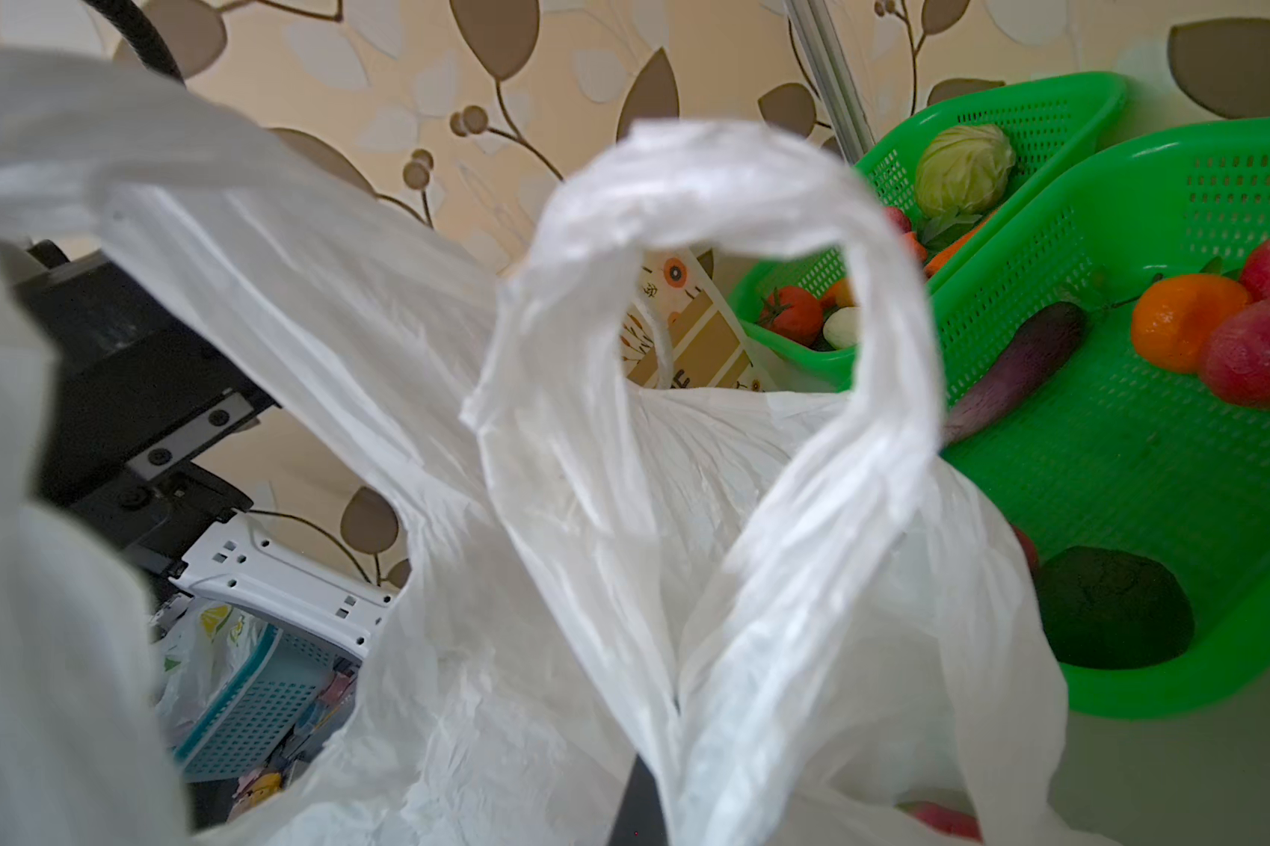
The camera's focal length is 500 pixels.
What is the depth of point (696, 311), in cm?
50.5
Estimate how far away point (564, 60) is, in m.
0.593
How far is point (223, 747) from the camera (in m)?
0.717
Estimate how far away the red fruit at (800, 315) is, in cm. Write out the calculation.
Real size ≈ 7.1 cm
Edges: (766, 300), (822, 325)
Apparent size = √((822 - 766)² + (325 - 300)²) = 61 px
Distance = focal length · real size / apparent size = 500 · 7.1 / 61 = 58.2 cm
